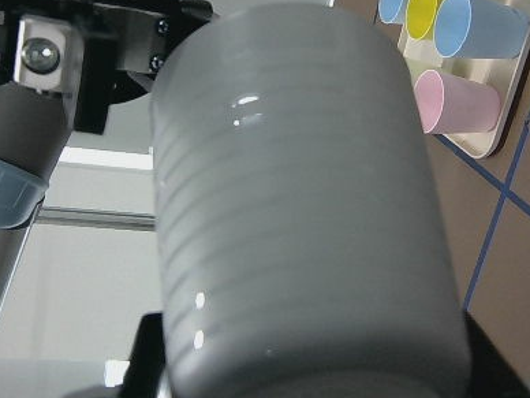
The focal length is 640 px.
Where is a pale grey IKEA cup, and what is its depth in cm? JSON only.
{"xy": [313, 319], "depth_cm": 10.4}
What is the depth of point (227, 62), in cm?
14.2
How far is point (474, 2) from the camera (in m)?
0.692
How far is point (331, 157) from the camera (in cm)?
12.3
